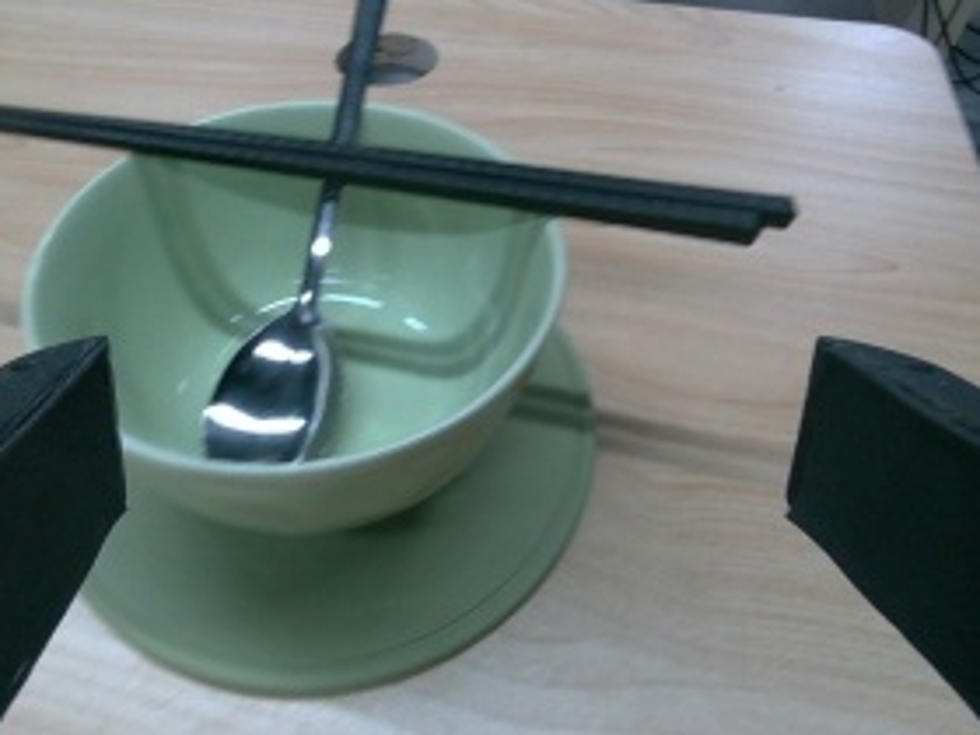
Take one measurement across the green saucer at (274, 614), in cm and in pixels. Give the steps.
Actual size ≈ 12.7 cm
Edge pixels: (121, 631), (593, 465)
Size in the image = sqrt((593 - 121)^2 + (631 - 465)^2) = 500 px
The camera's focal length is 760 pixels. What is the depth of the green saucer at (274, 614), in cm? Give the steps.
Depth = focal length * actual size / size in the image = 760 * 12.7 / 500 = 19.3 cm
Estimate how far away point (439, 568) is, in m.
0.188
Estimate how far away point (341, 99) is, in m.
0.210
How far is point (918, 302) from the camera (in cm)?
24.6
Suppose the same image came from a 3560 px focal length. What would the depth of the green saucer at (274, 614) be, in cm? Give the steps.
Depth = focal length * actual size / size in the image = 3560 * 12.7 / 500 = 90.4 cm
